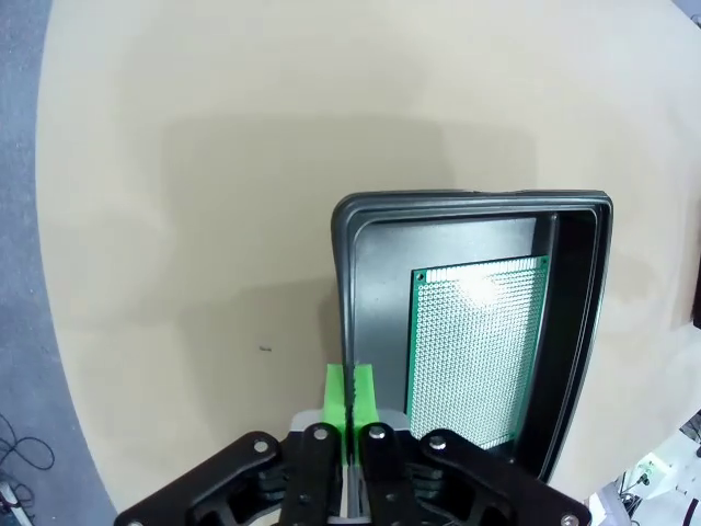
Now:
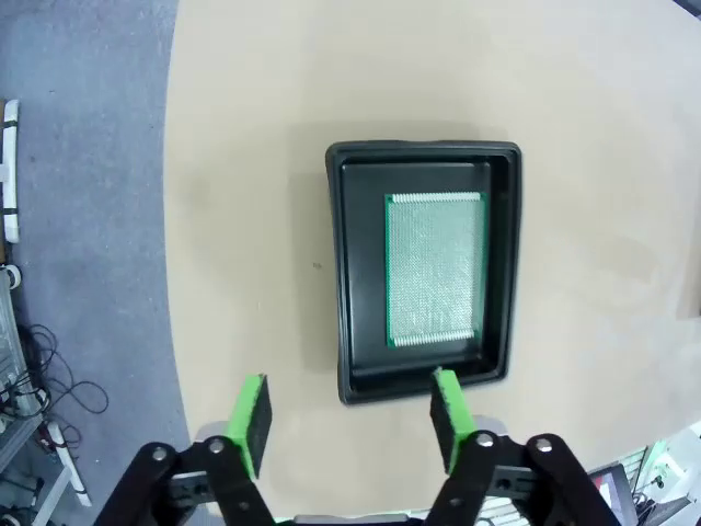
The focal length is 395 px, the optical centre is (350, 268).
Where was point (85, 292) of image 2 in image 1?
[15, 341]
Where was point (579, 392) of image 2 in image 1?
[582, 428]
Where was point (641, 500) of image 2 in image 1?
[627, 498]
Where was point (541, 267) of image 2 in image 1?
hidden
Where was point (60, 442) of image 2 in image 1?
[14, 501]
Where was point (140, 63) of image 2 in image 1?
hidden
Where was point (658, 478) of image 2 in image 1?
[644, 476]
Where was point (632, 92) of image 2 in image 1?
[628, 87]
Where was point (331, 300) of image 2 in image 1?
[292, 386]
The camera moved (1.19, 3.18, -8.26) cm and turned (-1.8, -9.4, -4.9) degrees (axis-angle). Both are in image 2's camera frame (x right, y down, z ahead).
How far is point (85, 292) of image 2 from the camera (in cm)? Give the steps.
Same point in image 1: (15, 341)
Lens distortion: too large to triangulate
Depth by eye ≈ 108.6 cm
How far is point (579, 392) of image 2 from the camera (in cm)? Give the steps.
Same point in image 1: (582, 428)
Lens distortion: too large to triangulate
Depth by eye ≈ 36.2 cm
